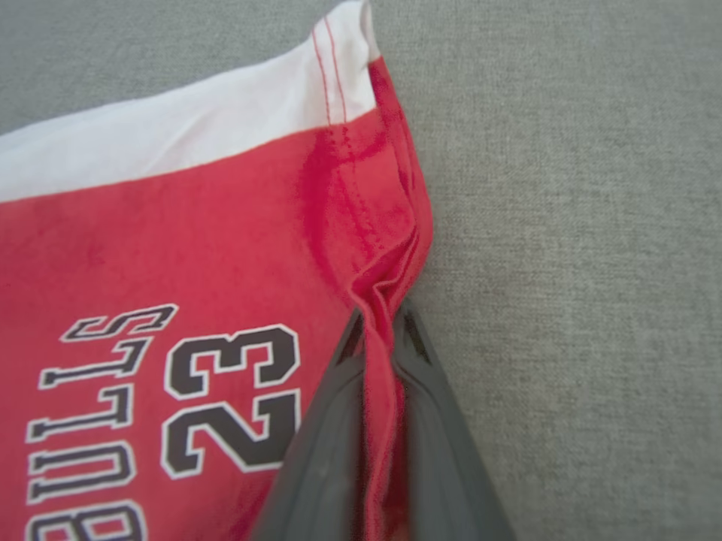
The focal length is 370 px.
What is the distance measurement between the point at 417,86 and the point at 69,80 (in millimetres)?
164

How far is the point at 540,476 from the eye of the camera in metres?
0.08

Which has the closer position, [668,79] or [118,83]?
[668,79]

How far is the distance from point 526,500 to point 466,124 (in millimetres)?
113

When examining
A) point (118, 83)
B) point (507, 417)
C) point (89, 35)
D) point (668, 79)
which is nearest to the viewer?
point (507, 417)

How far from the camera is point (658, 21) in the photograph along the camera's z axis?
125 mm

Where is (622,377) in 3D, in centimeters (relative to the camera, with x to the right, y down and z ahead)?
(6.7, 2.7, 8.6)

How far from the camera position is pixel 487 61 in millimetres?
132

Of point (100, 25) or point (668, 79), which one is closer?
point (668, 79)

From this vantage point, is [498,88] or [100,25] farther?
[100,25]

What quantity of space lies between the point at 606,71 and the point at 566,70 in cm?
1.3

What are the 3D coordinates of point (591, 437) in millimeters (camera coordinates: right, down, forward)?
(58, 42, 84)

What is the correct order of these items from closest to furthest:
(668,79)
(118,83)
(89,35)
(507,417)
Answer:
(507,417) → (668,79) → (118,83) → (89,35)

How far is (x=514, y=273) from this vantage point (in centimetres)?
10.1

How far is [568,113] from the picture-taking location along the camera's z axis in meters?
0.12

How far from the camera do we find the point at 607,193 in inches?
4.08

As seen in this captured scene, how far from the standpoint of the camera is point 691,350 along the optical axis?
0.277ft

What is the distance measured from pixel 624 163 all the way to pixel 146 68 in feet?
0.64

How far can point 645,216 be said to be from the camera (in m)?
0.10

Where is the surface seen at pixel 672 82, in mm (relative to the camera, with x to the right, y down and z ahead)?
(103, -63, 113)

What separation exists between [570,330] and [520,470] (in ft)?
0.13

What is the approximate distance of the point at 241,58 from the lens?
16.1cm
